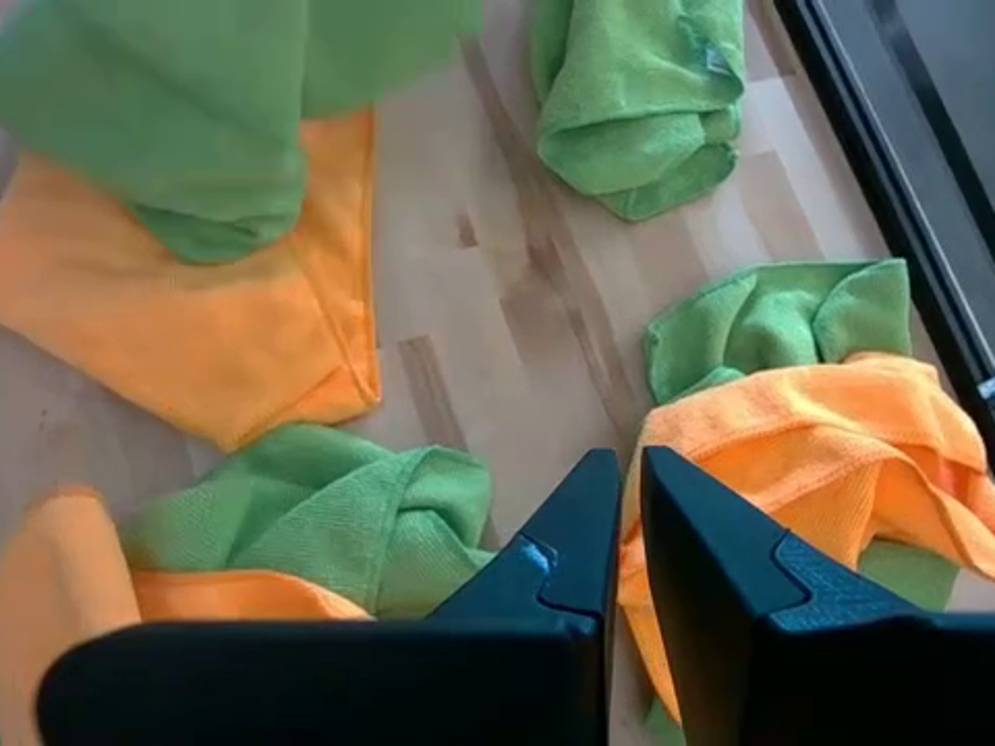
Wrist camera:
Pointing the fingers straight at the lime green towel at (160, 92) calls for a shift of 7.0 in left and 2.6 in up.
Along the tool axis, the lime green towel at (160, 92) sits beyond the tool tip by 7.5 in.
Horizontally, the orange towel at (231, 345) is offset from the gripper to the left.
